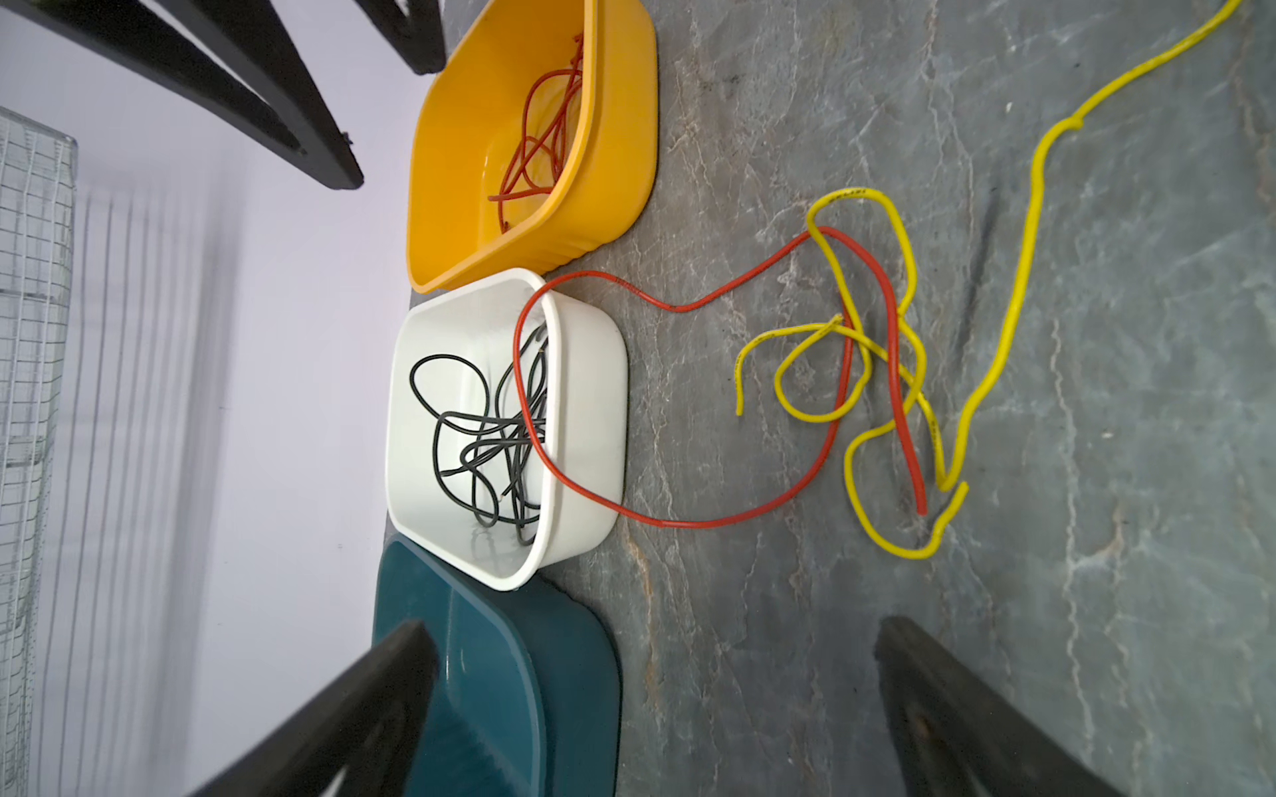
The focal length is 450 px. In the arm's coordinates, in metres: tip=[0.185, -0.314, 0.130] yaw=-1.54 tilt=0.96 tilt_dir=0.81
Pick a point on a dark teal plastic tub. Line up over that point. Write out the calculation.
Dark teal plastic tub: at (512, 737)
Where the gripper would land: (855, 565)
Error right in the image ~ -0.255 m
Error up in the image ~ -0.147 m
Image right, in the arm's axes = (cos(yaw), sin(yaw)) = (cos(-1.54), sin(-1.54)) = (0.031, -1.000)
Image up, in the arm's axes = (-sin(yaw), cos(yaw)) = (1.000, 0.031)
Move = error right * image right + error up * image up = -0.255 * (0.031, -1.000) + (-0.147) * (1.000, 0.031) = (-0.155, 0.250) m
New position = tip + move = (0.185, -0.314) + (-0.155, 0.250) = (0.030, -0.064) m
Length of the move = sqrt((-0.155)**2 + 0.250**2) = 0.294 m
Lined up already (within 0.02 m)? 0.294 >= 0.02, so no
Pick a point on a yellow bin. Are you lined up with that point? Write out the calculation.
Yellow bin: at (520, 42)
Where the gripper would land: (855, 565)
Error right in the image ~ -0.184 m
Error up in the image ~ 0.313 m
Image right, in the arm's axes = (cos(yaw), sin(yaw)) = (cos(-1.54), sin(-1.54)) = (0.031, -1.000)
Image up, in the arm's axes = (-sin(yaw), cos(yaw)) = (1.000, 0.031)
Move = error right * image right + error up * image up = -0.184 * (0.031, -1.000) + 0.313 * (1.000, 0.031) = (0.307, 0.194) m
New position = tip + move = (0.185, -0.314) + (0.307, 0.194) = (0.492, -0.120) m
Length of the move = sqrt(0.307**2 + 0.194**2) = 0.363 m
Lined up (within 0.02 m)? 0.363 >= 0.02, so no
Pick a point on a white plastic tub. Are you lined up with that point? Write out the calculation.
White plastic tub: at (462, 322)
Where the gripper would land: (855, 565)
Error right in the image ~ -0.270 m
Error up in the image ~ 0.142 m
Image right, in the arm's axes = (cos(yaw), sin(yaw)) = (cos(-1.54), sin(-1.54)) = (0.031, -1.000)
Image up, in the arm's axes = (-sin(yaw), cos(yaw)) = (1.000, 0.031)
Move = error right * image right + error up * image up = -0.270 * (0.031, -1.000) + 0.142 * (1.000, 0.031) = (0.134, 0.274) m
New position = tip + move = (0.185, -0.314) + (0.134, 0.274) = (0.319, -0.040) m
Length of the move = sqrt(0.134**2 + 0.274**2) = 0.305 m
Lined up (within 0.02 m)? 0.305 >= 0.02, so no
